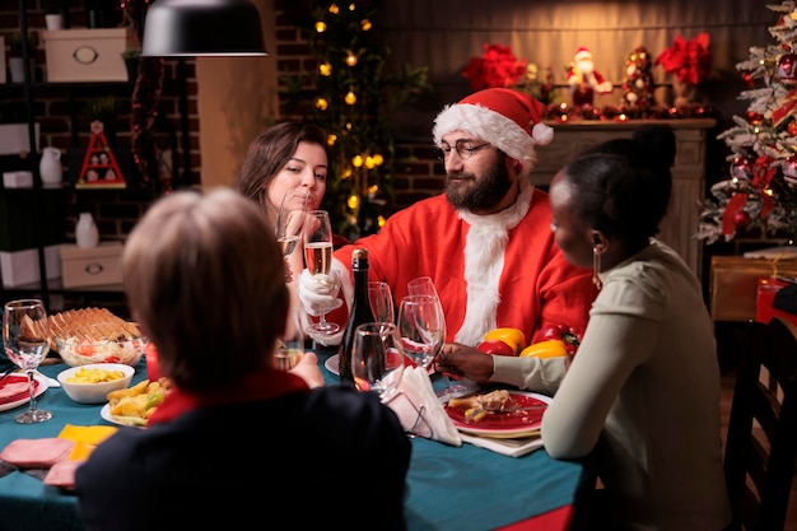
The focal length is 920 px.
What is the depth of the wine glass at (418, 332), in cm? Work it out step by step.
Opposite edges: (424, 294), (424, 369)
Physical size ≈ 13.6 cm
Size in the image = 369 − 294 = 75 px
Distance = focal length × physical size ÷ size in the image = 920 × 13.6 ÷ 75 = 166.8 cm
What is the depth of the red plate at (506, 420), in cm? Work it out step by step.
Opposite edges: (444, 409), (547, 409)
Physical size ≈ 18.2 cm
Size in the image = 547 − 444 = 103 px
Distance = focal length × physical size ÷ size in the image = 920 × 18.2 ÷ 103 = 162.6 cm
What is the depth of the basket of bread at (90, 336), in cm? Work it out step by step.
Opposite edges: (50, 340), (144, 341)
Physical size ≈ 20.8 cm
Size in the image = √((144 − 50)² + (341 − 340)²) = 94 px
Distance = focal length × physical size ÷ size in the image = 920 × 20.8 ÷ 94 = 203.6 cm
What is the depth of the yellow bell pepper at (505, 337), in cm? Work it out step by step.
Opposite edges: (487, 333), (525, 347)
Physical size ≈ 8.7 cm
Size in the image = √((525 − 487)² + (347 − 333)²) = 40 px
Distance = focal length × physical size ÷ size in the image = 920 × 8.7 ÷ 40 = 200.1 cm
